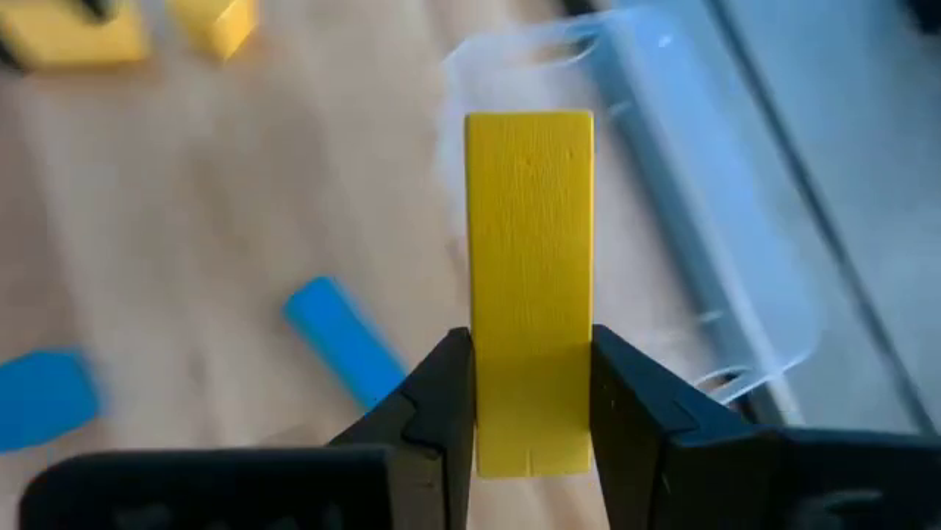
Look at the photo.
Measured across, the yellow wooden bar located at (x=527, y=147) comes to 2.3 centimeters.
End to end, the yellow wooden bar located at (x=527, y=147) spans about 7.1 centimeters.
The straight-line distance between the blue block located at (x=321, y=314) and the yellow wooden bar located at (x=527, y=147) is 18.0 centimeters.
